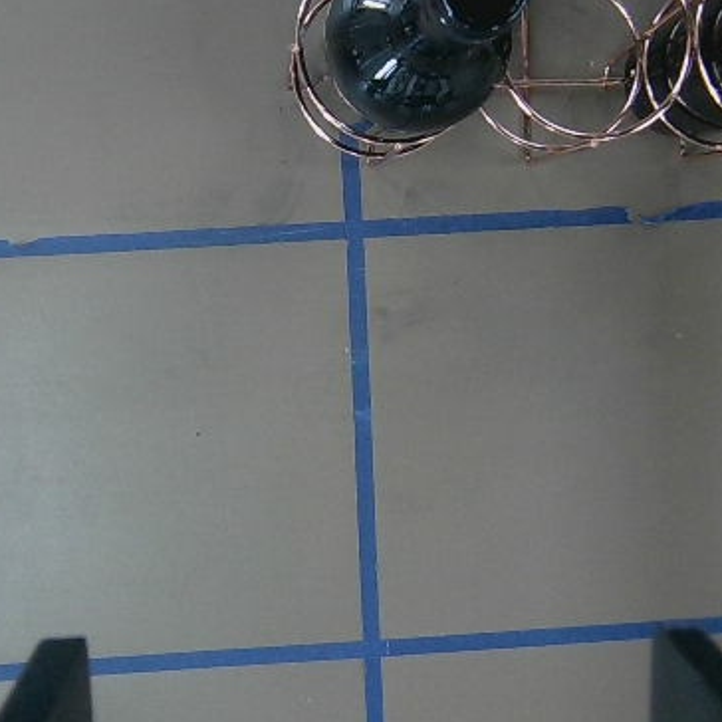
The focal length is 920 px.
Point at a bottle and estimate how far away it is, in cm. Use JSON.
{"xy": [421, 16], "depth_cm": 28.7}
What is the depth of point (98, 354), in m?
0.514
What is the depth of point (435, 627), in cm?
53.0
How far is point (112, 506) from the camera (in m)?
0.520
